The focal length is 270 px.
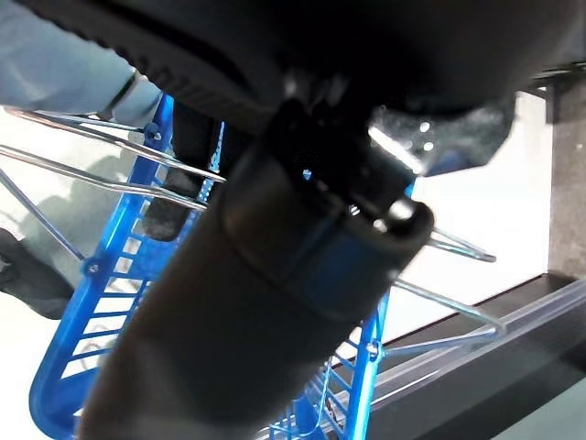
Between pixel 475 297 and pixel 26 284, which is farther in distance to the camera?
pixel 475 297

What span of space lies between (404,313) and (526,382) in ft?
1.131

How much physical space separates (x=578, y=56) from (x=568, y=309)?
0.563 m

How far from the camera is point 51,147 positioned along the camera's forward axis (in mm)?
411

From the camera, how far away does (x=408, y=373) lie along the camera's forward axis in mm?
590

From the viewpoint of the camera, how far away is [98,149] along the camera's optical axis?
0.431 metres

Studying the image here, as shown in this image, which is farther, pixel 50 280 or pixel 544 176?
pixel 544 176

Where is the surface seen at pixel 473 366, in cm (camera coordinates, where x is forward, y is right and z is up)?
(58.7, 38.4, -29.1)

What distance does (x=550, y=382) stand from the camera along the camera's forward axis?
0.688 meters

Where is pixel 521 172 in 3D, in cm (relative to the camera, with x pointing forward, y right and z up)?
(70.4, 58.3, 15.3)

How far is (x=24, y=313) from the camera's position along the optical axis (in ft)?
1.419

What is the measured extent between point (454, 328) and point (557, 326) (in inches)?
9.42

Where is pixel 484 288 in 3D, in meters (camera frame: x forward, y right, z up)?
(0.737, 0.510, -0.153)

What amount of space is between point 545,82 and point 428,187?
16.65 inches

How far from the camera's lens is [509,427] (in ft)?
2.198

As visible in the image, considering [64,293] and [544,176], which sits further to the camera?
[544,176]

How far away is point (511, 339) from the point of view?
61.1 centimetres

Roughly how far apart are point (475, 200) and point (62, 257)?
0.863 meters

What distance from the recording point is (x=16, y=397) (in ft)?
1.454

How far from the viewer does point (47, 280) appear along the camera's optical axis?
43.3 cm

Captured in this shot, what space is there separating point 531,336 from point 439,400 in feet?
0.903
